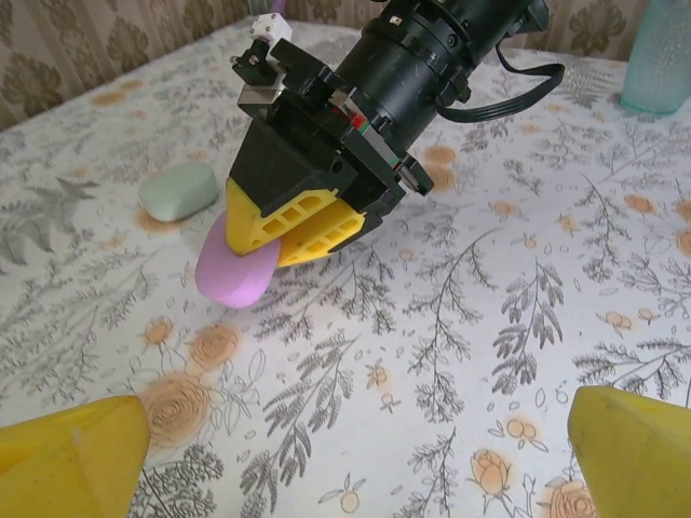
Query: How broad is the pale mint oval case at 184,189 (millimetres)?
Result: Approximately 58 mm
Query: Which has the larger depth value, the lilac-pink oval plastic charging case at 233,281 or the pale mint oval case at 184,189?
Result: The pale mint oval case
